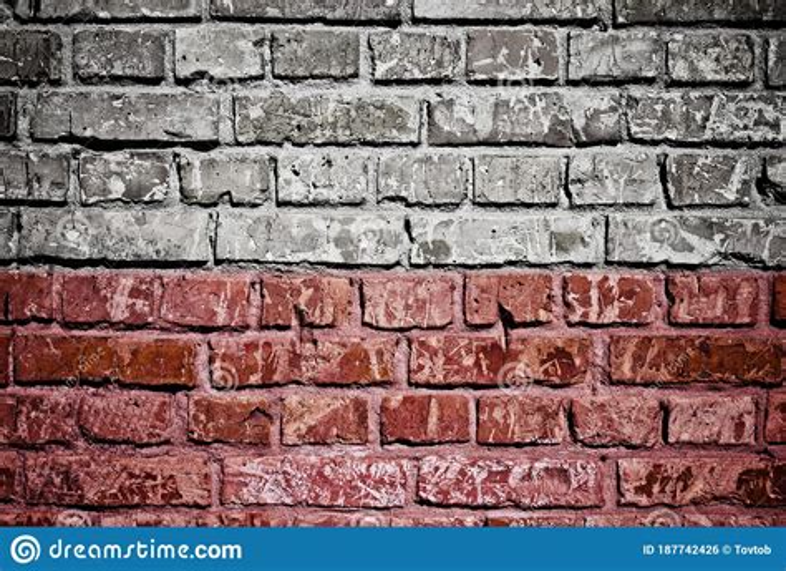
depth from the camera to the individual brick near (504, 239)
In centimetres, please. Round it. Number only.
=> 150
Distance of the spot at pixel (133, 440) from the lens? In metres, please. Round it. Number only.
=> 1.50
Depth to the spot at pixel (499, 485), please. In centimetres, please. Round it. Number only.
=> 150
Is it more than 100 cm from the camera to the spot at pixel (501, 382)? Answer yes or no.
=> yes
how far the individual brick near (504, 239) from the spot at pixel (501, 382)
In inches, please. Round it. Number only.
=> 7
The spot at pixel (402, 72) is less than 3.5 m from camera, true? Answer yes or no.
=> yes
